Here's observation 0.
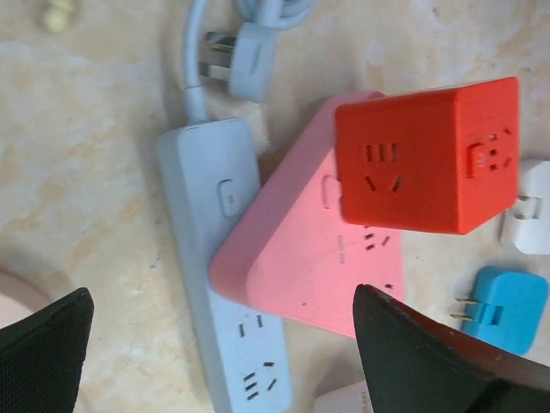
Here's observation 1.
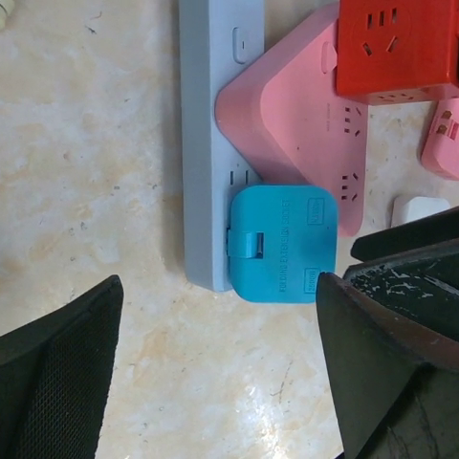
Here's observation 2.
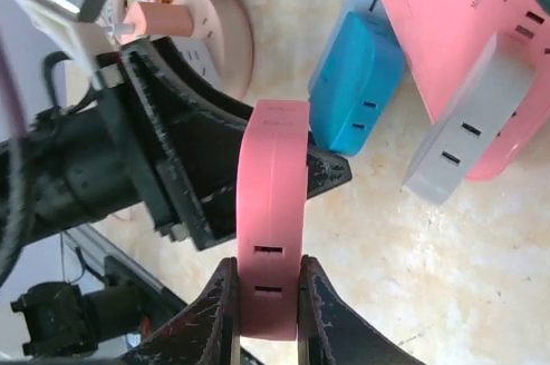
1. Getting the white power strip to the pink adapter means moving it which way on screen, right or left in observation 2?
Left.
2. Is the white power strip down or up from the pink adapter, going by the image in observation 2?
Up.
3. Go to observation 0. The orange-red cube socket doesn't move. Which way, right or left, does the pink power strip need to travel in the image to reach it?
Right.
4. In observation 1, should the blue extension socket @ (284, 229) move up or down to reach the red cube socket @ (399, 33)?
Up.
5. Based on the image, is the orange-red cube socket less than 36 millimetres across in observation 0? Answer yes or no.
No.
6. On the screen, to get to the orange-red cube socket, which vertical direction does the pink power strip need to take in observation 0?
Up.
